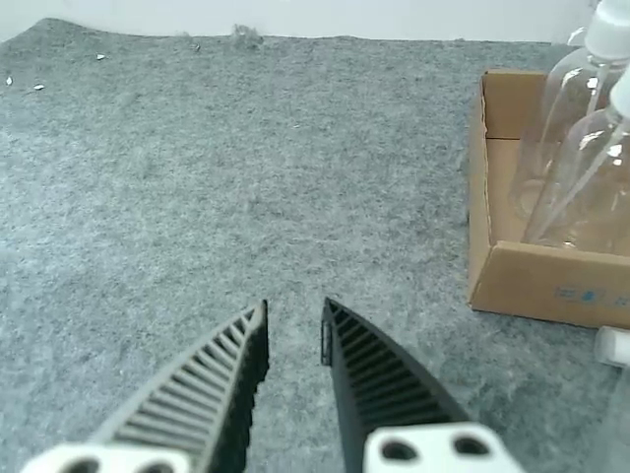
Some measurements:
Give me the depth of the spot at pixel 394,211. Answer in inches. About 11.5in
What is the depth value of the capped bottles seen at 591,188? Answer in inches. About 7.8in
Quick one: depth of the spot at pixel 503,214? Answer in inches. About 11.0in
